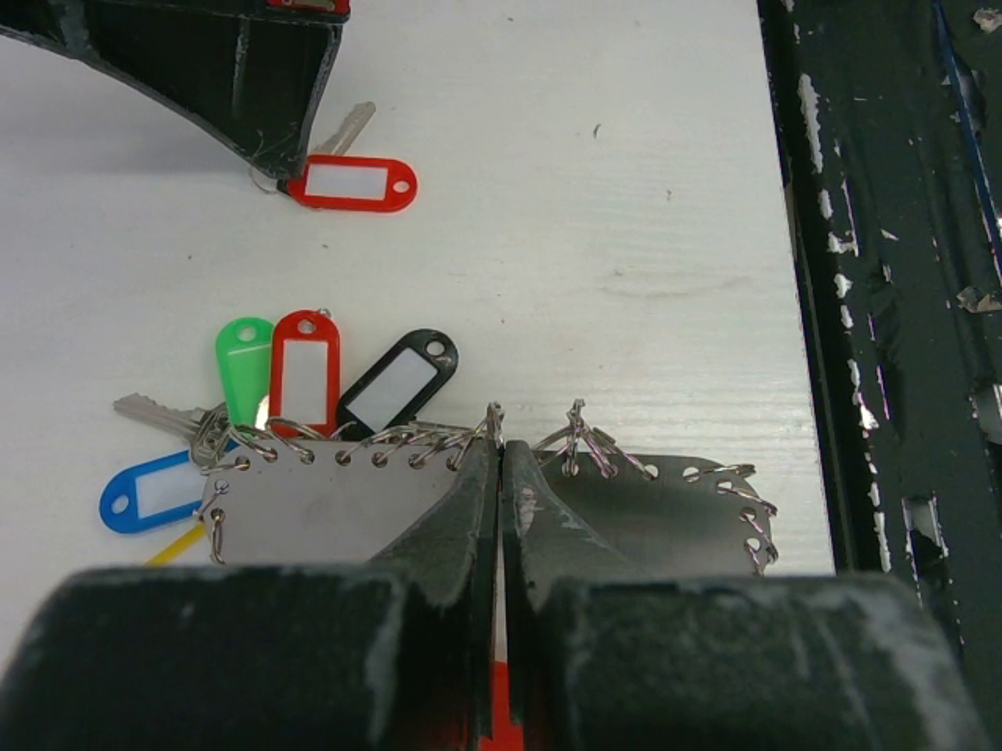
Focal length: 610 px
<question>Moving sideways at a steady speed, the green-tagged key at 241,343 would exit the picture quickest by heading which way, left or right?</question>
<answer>left</answer>
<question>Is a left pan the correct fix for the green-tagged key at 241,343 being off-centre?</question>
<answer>yes</answer>
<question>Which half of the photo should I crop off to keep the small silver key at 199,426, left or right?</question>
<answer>right</answer>
